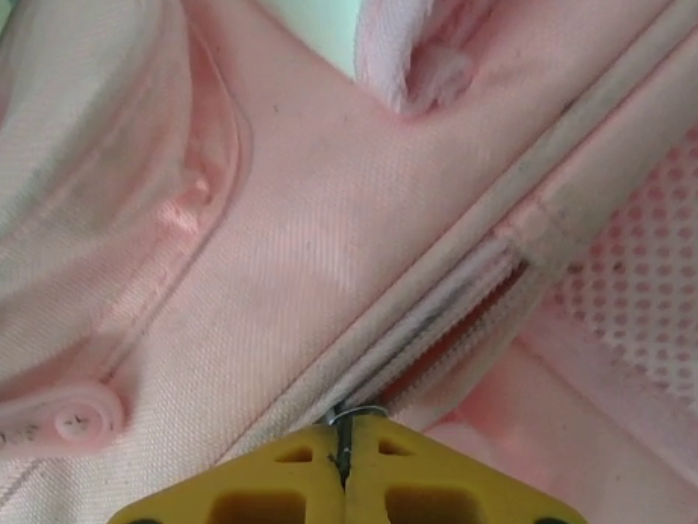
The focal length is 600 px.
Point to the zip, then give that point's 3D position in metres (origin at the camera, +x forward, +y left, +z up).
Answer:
(352, 414), at (0.096, 0.000, -0.024)

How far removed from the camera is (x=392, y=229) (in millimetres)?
90

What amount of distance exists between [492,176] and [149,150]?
2.39 inches

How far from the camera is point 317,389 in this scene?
93mm

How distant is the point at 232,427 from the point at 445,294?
0.136 feet

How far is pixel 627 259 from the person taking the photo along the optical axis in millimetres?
101

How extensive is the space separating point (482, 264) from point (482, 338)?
1.4 cm

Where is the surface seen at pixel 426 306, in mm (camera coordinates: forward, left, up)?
(89, -11, -7)

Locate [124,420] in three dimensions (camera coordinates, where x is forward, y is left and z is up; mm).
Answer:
(109, 41, -29)

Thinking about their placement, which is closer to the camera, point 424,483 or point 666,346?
point 424,483

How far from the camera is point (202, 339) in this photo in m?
0.103

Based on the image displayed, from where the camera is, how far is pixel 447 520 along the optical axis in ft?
0.242

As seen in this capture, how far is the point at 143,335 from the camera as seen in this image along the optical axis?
111mm

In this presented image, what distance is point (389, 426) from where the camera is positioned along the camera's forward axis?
0.293 feet

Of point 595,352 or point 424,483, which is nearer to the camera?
point 424,483

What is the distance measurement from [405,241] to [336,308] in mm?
14

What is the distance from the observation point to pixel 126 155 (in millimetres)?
103
